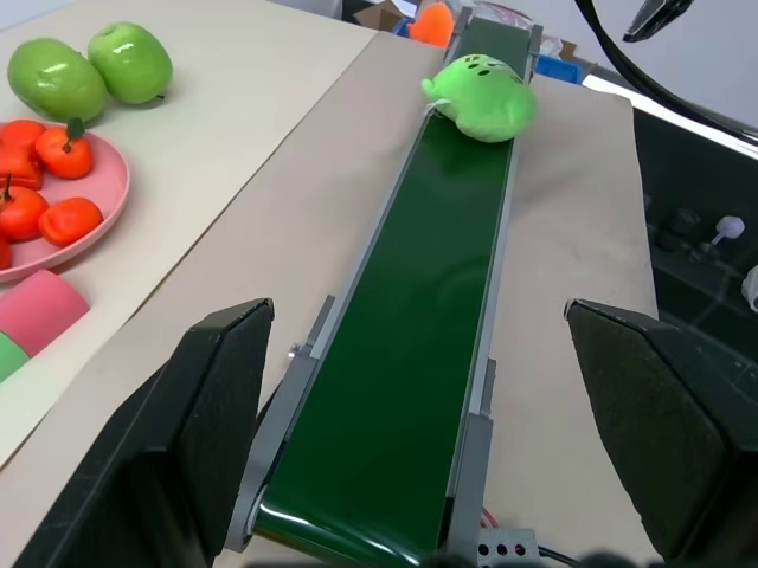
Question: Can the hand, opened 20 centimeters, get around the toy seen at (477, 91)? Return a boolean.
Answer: True

